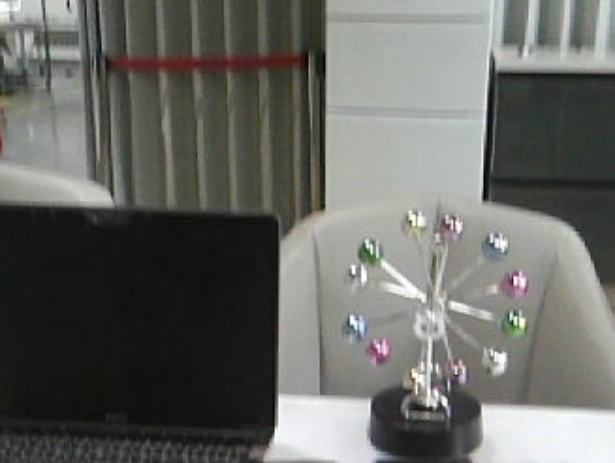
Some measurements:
Q1. At what distance from the camera does pixel (508, 431) appear?
[1] 440 mm
[2] 224 mm
[3] 863 mm
A1. 3

Q2. How far is pixel (508, 431) away from pixel (316, 439)?
[1] 182 mm
[2] 304 mm
A2. 1

Q3. how much further is pixel (559, 394) than pixel (113, 351) from the cam
[1] 535 mm
[2] 141 mm
[3] 343 mm
[4] 220 mm
A3. 2

Q4. Quick one: depth of pixel (66, 258)?
[1] 863 mm
[2] 4070 mm
[3] 1874 mm
[4] 397 mm
A4. 1

Q5. What depth would a depth sensor at the camera report for pixel (232, 426)?
[1] 856 mm
[2] 1239 mm
A5. 1

